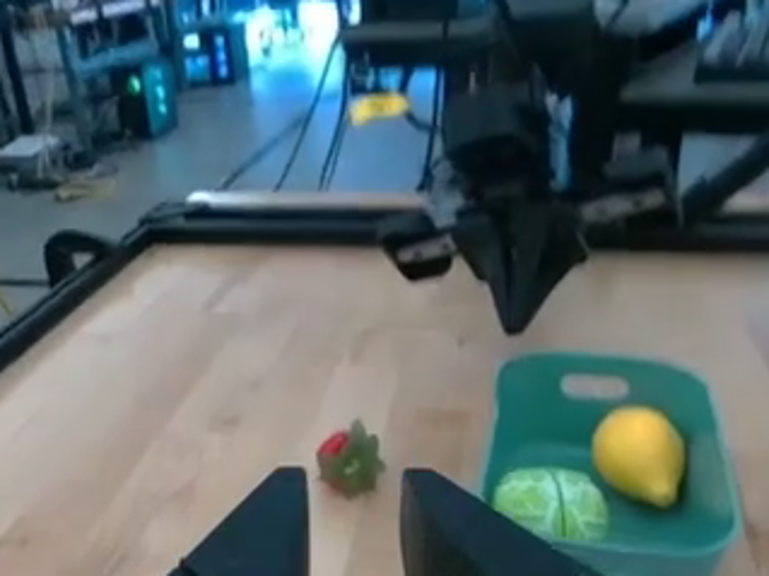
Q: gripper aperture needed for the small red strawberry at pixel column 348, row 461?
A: approx. 37 mm
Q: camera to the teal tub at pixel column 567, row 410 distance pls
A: approx. 439 mm
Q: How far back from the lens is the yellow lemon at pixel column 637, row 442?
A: approx. 385 mm
